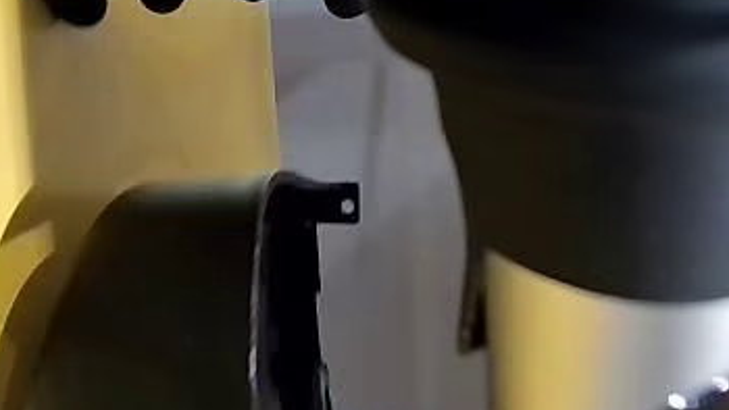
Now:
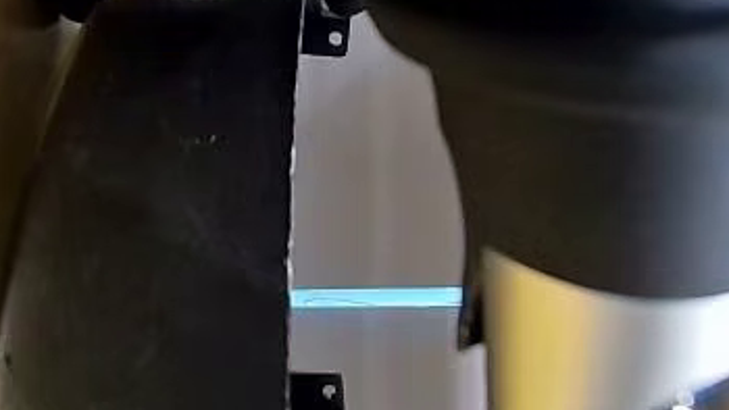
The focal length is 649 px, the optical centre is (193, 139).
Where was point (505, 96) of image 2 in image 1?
on the gripper
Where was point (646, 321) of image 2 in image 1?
on the gripper
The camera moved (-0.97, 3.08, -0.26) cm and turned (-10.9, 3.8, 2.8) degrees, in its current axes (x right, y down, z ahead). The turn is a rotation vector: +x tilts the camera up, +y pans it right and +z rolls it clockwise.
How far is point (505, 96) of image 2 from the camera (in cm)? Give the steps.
Same point in image 1: it moves with the camera, so can't triangulate
Estimated depth ≈ 5.8 cm
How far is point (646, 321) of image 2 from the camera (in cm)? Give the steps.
Same point in image 1: it moves with the camera, so can't triangulate
Estimated depth ≈ 6.0 cm
